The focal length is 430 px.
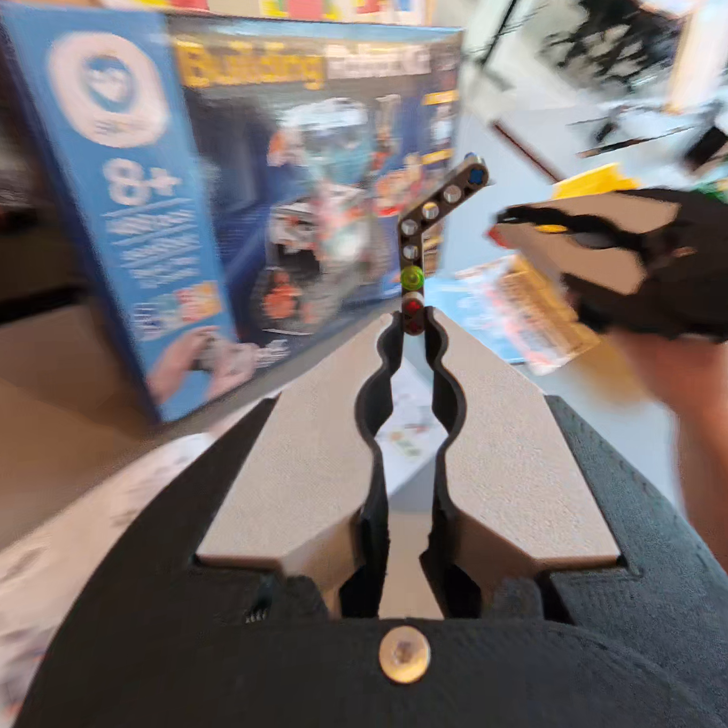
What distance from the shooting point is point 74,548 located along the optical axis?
26.9 centimetres

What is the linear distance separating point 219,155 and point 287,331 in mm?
137

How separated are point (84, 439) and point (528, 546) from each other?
12.73 inches

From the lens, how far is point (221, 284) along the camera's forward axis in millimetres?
289

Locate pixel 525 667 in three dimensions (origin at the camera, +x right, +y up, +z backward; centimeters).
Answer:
(1.9, -3.4, -4.8)

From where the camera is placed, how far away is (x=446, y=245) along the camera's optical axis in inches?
21.87

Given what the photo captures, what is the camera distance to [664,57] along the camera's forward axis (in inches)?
134.39

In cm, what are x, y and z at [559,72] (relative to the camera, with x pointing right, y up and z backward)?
(180.9, 268.3, -369.3)

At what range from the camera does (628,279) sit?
0.223 meters

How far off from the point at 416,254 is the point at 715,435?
258mm

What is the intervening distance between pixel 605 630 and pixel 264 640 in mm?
43

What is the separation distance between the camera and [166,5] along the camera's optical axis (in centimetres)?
27.0

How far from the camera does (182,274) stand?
0.268m

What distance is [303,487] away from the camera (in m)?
0.078

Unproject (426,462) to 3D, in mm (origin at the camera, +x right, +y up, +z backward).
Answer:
(57, -85, -373)

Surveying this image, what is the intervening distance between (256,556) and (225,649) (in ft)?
0.048

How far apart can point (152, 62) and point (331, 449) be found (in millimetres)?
220

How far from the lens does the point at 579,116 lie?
1.051m
